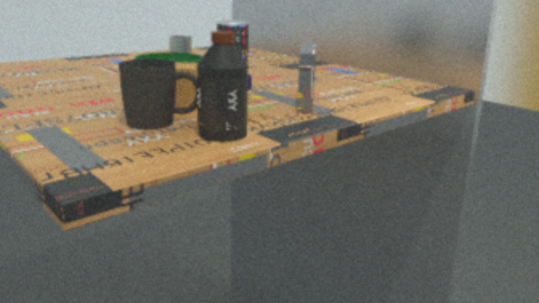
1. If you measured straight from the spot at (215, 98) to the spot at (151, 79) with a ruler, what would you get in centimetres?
Approximately 9.8 centimeters.
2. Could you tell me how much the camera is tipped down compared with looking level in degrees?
Approximately 20°.
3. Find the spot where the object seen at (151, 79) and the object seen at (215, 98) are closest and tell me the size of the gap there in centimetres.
Approximately 1.3 centimeters.
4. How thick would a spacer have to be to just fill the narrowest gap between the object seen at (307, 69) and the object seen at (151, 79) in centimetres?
Approximately 16.1 centimeters.
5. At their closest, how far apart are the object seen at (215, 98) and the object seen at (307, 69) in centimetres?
Approximately 12.5 centimeters.
